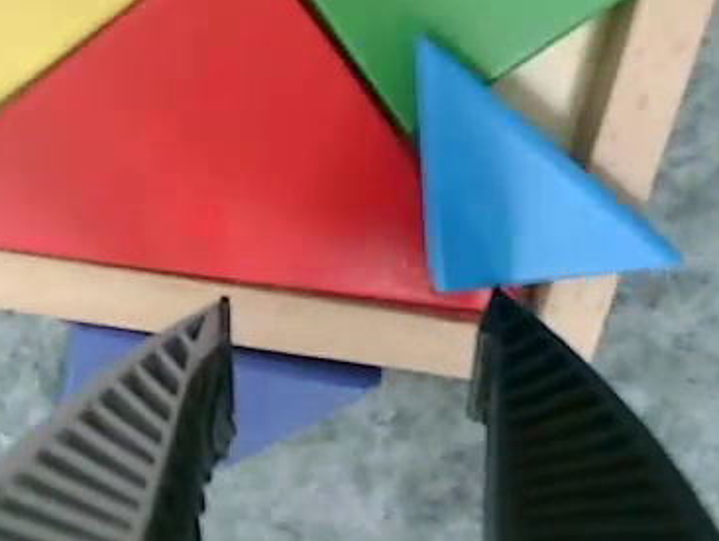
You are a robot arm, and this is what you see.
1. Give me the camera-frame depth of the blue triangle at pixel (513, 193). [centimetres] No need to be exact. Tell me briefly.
That's 11 cm.
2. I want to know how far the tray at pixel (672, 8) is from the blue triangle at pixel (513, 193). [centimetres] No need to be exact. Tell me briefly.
They're about 3 cm apart.
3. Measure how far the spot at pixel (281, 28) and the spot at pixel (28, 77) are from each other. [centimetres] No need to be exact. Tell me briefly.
Somewhere around 3 cm.
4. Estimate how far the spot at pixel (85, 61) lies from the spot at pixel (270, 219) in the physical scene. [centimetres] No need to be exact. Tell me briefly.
3 cm
